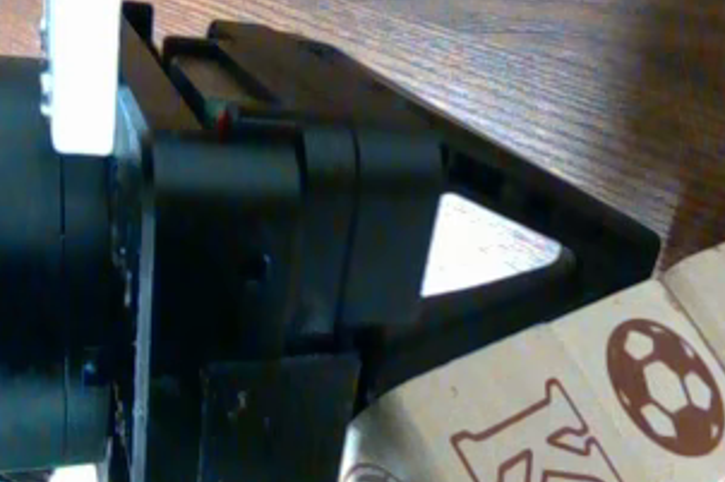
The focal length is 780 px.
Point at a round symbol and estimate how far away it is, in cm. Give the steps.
Pixel: (656, 368)
Opposite edges: (611, 333), (718, 440)
Size in the image = √((718 − 611)² + (440 − 333)²) = 151 px
Physical size ≈ 2.3 cm
Depth = focal length × physical size / size in the image = 780 × 2.3 / 151 = 11.9 cm
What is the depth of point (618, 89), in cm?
15.8
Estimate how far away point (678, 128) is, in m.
0.150
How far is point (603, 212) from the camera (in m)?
0.138
